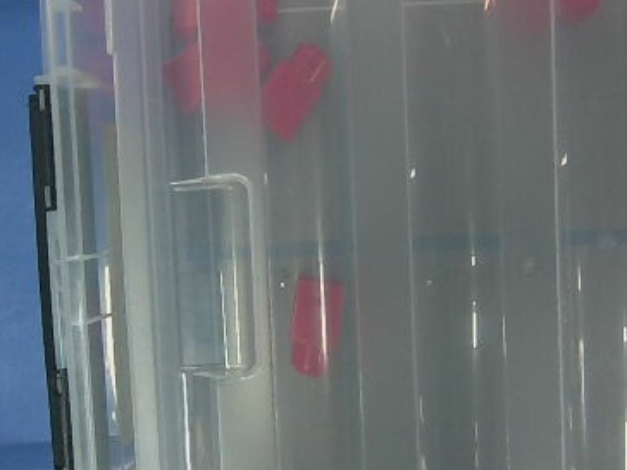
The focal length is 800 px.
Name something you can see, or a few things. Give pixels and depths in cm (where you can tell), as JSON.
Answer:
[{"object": "black latch", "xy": [50, 286], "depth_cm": 32.1}, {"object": "little handle", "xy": [214, 281]}]

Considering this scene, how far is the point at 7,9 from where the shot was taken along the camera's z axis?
48.8 cm

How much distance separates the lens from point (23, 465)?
0.49 meters

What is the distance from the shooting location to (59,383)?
1.043 ft

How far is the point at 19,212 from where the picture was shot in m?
0.49

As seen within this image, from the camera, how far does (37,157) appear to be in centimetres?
32.4

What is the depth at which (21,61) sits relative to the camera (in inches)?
19.30

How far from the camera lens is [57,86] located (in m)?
0.31
